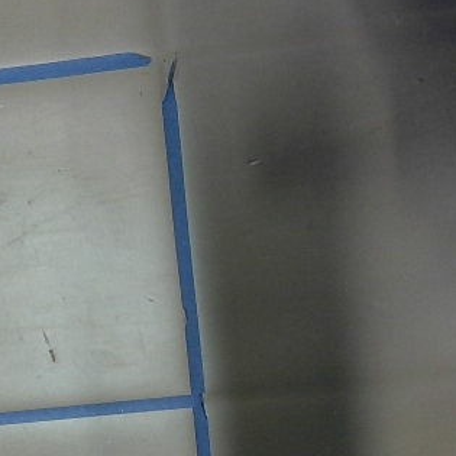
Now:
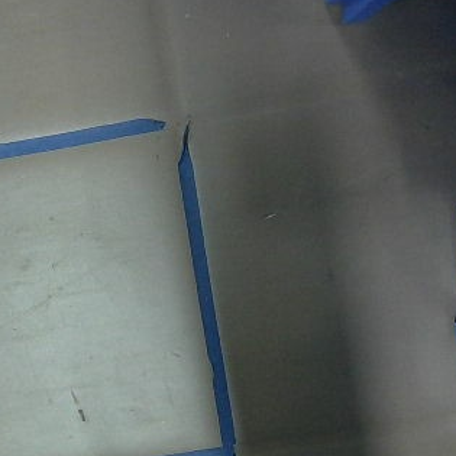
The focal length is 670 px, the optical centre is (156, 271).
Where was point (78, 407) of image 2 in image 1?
[49, 347]
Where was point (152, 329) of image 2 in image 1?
[127, 272]
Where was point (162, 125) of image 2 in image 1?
[148, 60]
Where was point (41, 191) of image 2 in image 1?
[20, 123]
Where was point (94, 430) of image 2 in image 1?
[64, 371]
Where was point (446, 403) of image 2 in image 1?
[419, 363]
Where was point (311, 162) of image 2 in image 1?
[300, 109]
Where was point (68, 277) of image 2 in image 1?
[44, 214]
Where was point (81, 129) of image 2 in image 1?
[64, 60]
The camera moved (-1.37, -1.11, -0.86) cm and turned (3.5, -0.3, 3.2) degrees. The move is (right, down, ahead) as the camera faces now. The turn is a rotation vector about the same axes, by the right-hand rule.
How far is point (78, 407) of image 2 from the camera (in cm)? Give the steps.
In image 1: (49, 347)
Lens distortion: small
With the camera's turn undone = (49, 347) rotated by (-3.5, 0.3, -3.2) degrees = (57, 395)
Shift in x = 57 - 78 = -21 px
Pixels from centre = 57 - 156 = -99 px
Depth = (focal length * move right - pixels from centre * move ahead) / shift = (670 * (-1.37) - (-99) * (-0.86)) / (-21) = (-917.9 - 85.14) / (-21) = -1003.04 / (-21) = 47.8 cm
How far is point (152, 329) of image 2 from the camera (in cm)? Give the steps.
In image 1: (127, 272)
Lens distortion: small
With the camera's turn undone = (127, 272) rotated by (-3.5, 0.3, -3.2) degrees = (132, 314)
Shift in x = 132 - 152 = -20 px
Pixels from centre = 132 - 156 = -24 px
Depth = (focal length * move right - pixels from centre * move ahead) / shift = (670 * (-1.37) - (-24) * (-0.86)) / (-20) = (-917.9 - 20.64) / (-20) = -938.54 / (-20) = 46.9 cm
